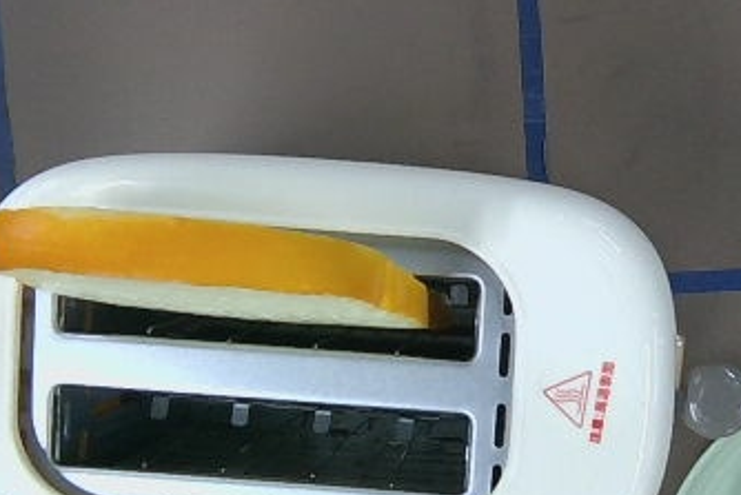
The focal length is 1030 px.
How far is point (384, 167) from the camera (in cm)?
32.0
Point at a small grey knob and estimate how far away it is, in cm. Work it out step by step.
Position in the image: (715, 405)
Opposite edges: (717, 365), (717, 438)
Size in the image = 438 - 365 = 73 px
Real size ≈ 2.3 cm
Depth = focal length · real size / size in the image = 1030 · 2.3 / 73 = 32.5 cm
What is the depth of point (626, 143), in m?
0.461
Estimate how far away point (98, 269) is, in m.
0.230
